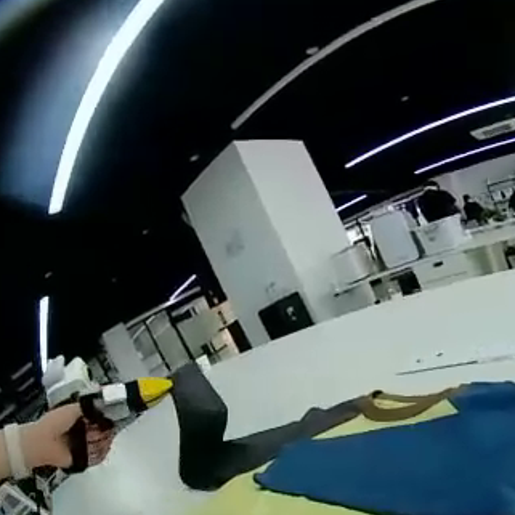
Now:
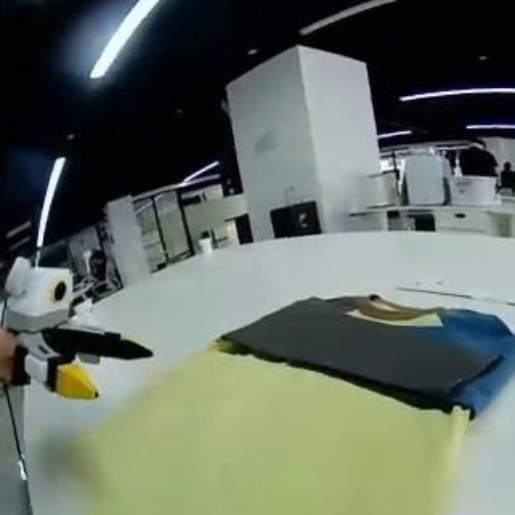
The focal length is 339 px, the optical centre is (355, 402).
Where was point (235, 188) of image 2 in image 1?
[218, 297]
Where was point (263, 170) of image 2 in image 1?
[240, 273]
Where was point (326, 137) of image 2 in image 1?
[289, 225]
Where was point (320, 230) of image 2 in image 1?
[310, 320]
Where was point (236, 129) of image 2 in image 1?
[202, 237]
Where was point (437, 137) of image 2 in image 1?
[391, 192]
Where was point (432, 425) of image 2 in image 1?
out of view
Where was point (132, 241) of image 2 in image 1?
[136, 367]
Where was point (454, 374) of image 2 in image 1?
[485, 479]
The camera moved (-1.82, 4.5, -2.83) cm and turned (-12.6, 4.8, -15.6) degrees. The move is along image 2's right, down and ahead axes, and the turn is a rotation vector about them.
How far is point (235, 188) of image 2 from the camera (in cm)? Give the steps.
Same point in image 1: (218, 297)
Lens distortion: too large to triangulate
Depth by eye ≈ 285.5 cm
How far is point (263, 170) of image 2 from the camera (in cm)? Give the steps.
Same point in image 1: (240, 273)
Lens distortion: too large to triangulate
Depth by eye ≈ 246.7 cm
